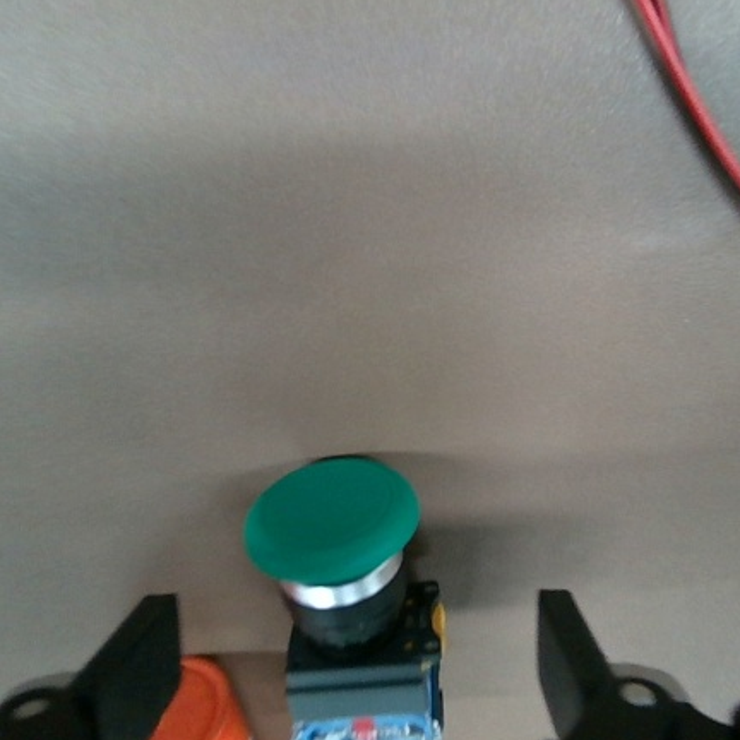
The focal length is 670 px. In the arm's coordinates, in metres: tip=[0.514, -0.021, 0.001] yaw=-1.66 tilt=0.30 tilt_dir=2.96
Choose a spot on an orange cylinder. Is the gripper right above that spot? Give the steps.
Orange cylinder: at (201, 728)
Where the gripper would land: (361, 611)
Gap right in the image ≈ -0.041 m
Gap up in the image ≈ -0.029 m
Image right, in the arm's axes = (cos(yaw), sin(yaw)) = (cos(-1.66), sin(-1.66)) = (-0.089, -0.996)
Image up, in the arm's axes = (-sin(yaw), cos(yaw)) = (0.996, -0.089)
Move = gap right · image right + gap up · image up = -0.041 · (-0.089, -0.996) + (-0.029) · (0.996, -0.089) = (-0.025, 0.043) m
Goal = tip + move = (0.514, -0.021) + (-0.025, 0.043) = (0.489, 0.022) m
Distance to move = √((-0.025)² + 0.043²) = 0.050 m
Lined up (within 0.02 m)? 0.050 ≥ 0.02, so no
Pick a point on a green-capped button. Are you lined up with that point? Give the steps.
Green-capped button: at (334, 516)
Where the gripper would land: (361, 611)
Gap right in the image ≈ -0.004 m
Gap up in the image ≈ 0.033 m
Image right, in the arm's axes = (cos(yaw), sin(yaw)) = (cos(-1.66), sin(-1.66)) = (-0.089, -0.996)
Image up, in the arm's axes = (-sin(yaw), cos(yaw)) = (0.996, -0.089)
Move = gap right · image right + gap up · image up = -0.004 · (-0.089, -0.996) + 0.033 · (0.996, -0.089) = (0.033, 0.001) m
Goal = tip + move = (0.514, -0.021) + (0.033, 0.001) = (0.547, -0.020) m
Distance to move = √(0.033² + 0.001²) = 0.033 m
Lined up (within 0.02 m)? 0.033 ≥ 0.02, so no
